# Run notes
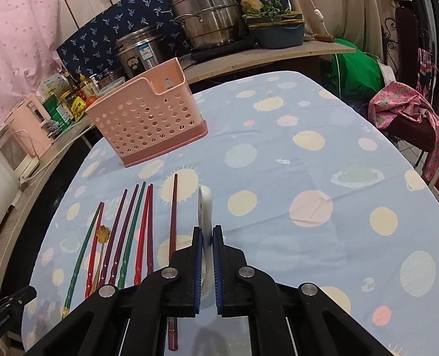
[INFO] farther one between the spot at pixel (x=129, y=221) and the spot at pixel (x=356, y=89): The spot at pixel (x=356, y=89).
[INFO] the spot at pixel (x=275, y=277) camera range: 16 centimetres.
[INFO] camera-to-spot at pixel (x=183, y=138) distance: 36 centimetres.
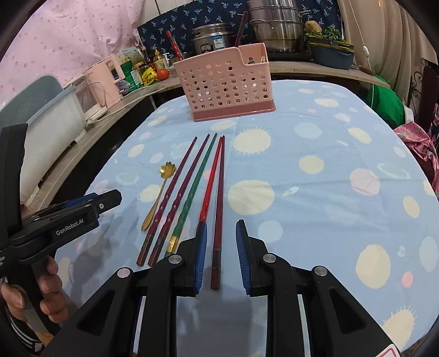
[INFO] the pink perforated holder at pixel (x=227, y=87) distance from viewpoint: 29 centimetres.
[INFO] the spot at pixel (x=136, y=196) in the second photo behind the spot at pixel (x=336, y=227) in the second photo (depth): 10 centimetres.
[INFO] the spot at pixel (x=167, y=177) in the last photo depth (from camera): 25 centimetres.
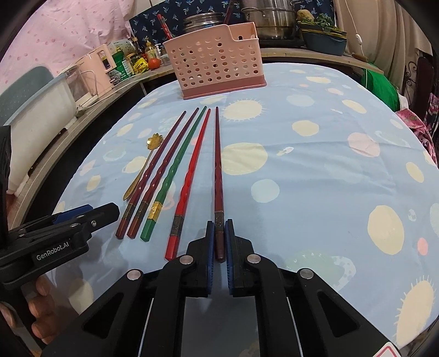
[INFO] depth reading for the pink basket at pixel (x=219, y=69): 28 centimetres.
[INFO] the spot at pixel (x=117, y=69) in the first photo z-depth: 94 centimetres.
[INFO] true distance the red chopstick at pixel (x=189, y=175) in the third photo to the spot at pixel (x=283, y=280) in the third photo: 13 centimetres.
